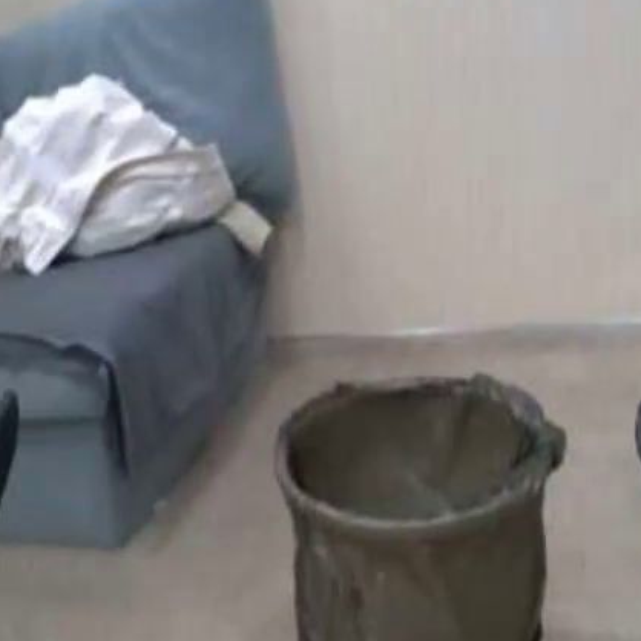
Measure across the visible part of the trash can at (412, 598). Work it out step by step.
Real size ≈ 20.7 cm
Edge pixels: (296, 598), (542, 598)
Size in the image = 542 - 296 = 246 px
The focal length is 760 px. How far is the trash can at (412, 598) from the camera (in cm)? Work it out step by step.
Distance from the camera = focal length × real size / size in the image = 760 × 20.7 / 246 = 64.0 cm
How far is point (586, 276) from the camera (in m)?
1.547
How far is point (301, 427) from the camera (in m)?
0.739
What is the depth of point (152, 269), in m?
1.221
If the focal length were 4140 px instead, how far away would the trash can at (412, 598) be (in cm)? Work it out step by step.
Distance from the camera = focal length × real size / size in the image = 4140 × 20.7 / 246 = 348.4 cm
